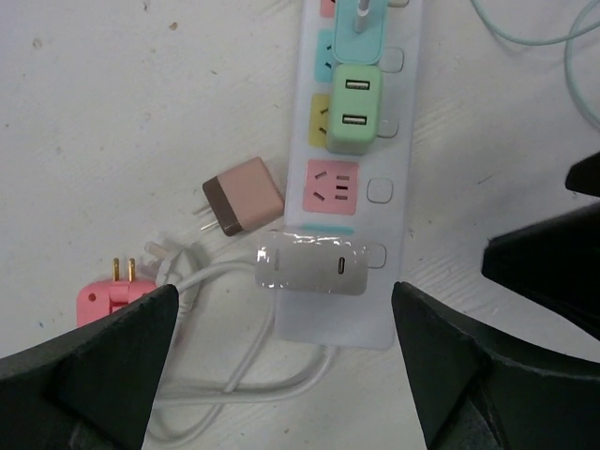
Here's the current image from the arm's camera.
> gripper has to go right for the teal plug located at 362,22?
yes
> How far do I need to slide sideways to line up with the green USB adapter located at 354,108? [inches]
1.3 to the right
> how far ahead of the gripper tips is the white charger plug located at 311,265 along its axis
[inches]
1.0
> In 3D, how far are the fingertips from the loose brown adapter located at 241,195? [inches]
4.3
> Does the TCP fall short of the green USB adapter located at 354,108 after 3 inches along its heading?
yes
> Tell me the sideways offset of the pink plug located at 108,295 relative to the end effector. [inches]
5.2 to the left
